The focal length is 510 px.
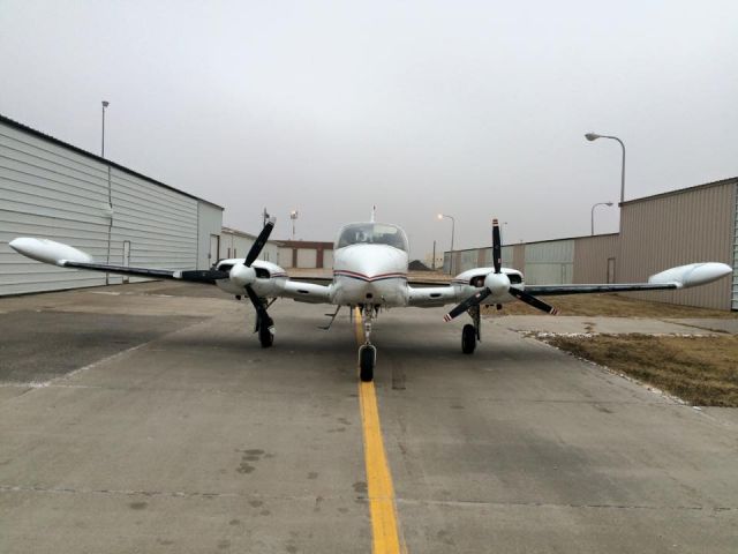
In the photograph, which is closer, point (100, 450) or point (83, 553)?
point (83, 553)

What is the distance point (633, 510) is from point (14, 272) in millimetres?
22209

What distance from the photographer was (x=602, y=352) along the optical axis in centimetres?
1135

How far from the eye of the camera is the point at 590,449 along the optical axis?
522 cm

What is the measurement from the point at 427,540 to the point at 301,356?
700cm

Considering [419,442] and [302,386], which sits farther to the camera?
[302,386]

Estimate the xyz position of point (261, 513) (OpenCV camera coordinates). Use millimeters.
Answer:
(-769, 1682, 3637)

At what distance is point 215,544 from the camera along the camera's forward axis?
322cm

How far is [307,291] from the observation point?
33.1 feet

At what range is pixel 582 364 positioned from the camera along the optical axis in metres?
10.0

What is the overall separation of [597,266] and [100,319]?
2967cm

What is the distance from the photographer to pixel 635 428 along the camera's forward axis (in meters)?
5.95

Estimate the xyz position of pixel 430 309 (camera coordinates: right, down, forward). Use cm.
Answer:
(277, 147, 2288)

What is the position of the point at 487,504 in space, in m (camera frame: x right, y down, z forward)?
(0.90, 1.73, 3.88)

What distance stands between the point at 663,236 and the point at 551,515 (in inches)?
1021

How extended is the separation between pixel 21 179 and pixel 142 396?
18.0 metres

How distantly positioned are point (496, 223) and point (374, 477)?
6644 millimetres

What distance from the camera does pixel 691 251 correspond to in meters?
23.3

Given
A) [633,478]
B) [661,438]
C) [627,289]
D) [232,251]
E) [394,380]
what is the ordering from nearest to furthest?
[633,478]
[661,438]
[394,380]
[627,289]
[232,251]

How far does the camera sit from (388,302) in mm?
8742

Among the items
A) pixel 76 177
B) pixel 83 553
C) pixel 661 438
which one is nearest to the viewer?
pixel 83 553

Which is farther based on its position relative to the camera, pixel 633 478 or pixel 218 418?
pixel 218 418

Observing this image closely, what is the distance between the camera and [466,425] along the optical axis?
19.4ft
